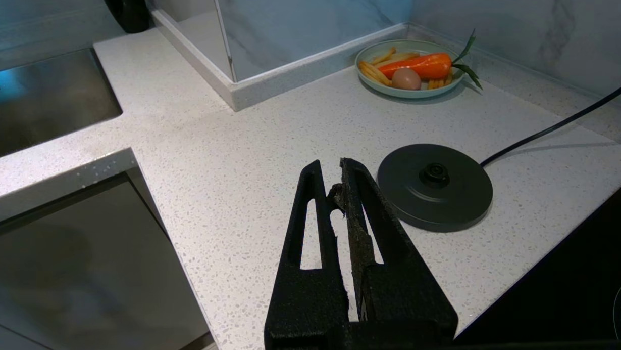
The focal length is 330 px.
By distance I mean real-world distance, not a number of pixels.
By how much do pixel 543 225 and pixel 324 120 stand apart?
0.317 m

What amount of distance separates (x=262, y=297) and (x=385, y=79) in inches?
16.07

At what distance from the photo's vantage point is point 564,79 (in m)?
0.468

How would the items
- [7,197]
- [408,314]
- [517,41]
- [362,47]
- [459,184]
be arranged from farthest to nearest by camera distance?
[362,47] → [517,41] → [7,197] → [459,184] → [408,314]

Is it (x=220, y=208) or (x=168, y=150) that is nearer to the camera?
(x=220, y=208)

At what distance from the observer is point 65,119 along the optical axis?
1.996 feet

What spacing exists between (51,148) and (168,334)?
603mm

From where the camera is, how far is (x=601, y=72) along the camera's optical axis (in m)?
0.431

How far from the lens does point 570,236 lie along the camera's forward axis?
1.109ft

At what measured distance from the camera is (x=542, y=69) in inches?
19.23

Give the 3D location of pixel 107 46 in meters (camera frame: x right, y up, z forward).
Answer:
(-0.467, 0.294, 0.739)

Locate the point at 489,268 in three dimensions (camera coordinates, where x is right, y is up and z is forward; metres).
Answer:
(0.182, -0.095, 0.322)

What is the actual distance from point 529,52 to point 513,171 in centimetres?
21.9

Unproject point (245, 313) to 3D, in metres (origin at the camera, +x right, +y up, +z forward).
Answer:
(-0.063, -0.134, 0.308)

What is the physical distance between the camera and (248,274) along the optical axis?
336 mm

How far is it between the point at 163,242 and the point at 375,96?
0.502 m

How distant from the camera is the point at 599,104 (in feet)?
1.286

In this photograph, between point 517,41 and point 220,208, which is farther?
point 517,41

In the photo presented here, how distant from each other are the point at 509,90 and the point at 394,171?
28.9 cm

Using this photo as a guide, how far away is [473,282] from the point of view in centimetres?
31.3

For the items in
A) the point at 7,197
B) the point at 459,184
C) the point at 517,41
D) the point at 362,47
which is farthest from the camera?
the point at 362,47

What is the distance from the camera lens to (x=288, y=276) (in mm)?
84

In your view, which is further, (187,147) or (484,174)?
(187,147)
